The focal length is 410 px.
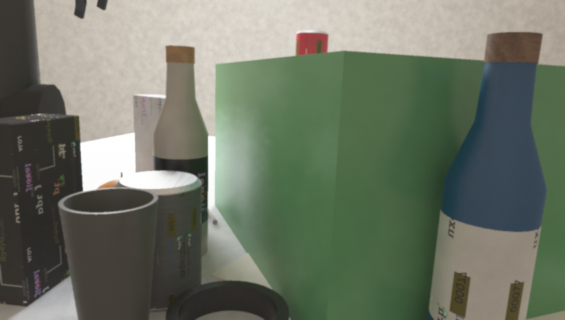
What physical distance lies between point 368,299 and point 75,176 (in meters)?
0.303

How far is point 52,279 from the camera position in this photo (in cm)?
38.5

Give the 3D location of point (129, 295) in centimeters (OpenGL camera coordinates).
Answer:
(-10.6, -9.4, -28.5)

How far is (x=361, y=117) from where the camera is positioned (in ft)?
0.871

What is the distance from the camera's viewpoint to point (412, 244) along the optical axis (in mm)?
301

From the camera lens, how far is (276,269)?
15.15 inches

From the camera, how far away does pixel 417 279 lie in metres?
0.309

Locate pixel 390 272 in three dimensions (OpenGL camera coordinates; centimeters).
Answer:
(7.9, -8.2, -29.9)

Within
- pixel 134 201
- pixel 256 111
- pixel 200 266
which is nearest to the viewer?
pixel 134 201

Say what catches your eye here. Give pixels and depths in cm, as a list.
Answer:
- bottle (493, 195): 24.4 cm
- box (33, 201): 35.4 cm

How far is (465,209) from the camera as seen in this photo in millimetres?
256

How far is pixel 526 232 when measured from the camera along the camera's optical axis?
246 mm

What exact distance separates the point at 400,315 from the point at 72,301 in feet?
0.925

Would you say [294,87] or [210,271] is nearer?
[294,87]

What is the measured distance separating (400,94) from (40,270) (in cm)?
34.1

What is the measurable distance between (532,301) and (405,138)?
20.9cm

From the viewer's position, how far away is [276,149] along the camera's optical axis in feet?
1.224

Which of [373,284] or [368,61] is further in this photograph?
[373,284]
